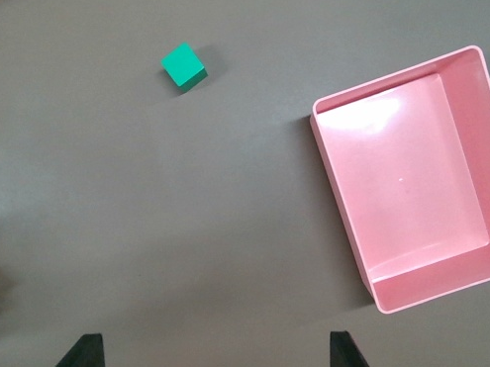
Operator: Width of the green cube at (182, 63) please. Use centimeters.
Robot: Around 4.7 centimeters
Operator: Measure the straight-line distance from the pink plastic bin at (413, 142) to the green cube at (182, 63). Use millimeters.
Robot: Around 387 millimeters
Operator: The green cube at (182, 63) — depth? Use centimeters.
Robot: Around 56.9 centimeters
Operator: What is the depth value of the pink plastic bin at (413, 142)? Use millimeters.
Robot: Around 622 millimeters
